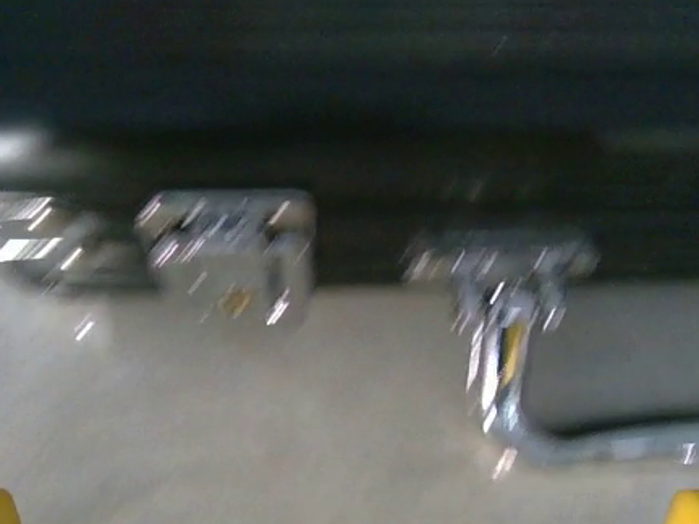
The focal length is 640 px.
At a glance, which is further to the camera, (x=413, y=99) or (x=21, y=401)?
(x=21, y=401)

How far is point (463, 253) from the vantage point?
114mm

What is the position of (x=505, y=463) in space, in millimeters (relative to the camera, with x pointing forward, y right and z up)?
(129, 32, -41)

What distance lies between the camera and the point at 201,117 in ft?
0.298

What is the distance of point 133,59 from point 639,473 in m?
0.122

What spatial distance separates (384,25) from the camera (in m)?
0.095

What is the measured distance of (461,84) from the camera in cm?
9.3

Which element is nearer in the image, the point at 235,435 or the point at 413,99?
the point at 413,99

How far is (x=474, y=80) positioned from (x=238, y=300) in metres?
0.056

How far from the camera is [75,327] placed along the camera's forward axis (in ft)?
0.460

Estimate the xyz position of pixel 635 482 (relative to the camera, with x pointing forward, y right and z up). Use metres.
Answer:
(0.128, 0.058, -0.045)

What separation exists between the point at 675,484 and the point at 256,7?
12.1 centimetres

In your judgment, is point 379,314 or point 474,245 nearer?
point 474,245

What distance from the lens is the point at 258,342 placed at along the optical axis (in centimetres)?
14.0

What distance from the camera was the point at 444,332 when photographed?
0.467ft

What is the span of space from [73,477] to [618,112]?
119mm

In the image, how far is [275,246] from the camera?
0.342 feet
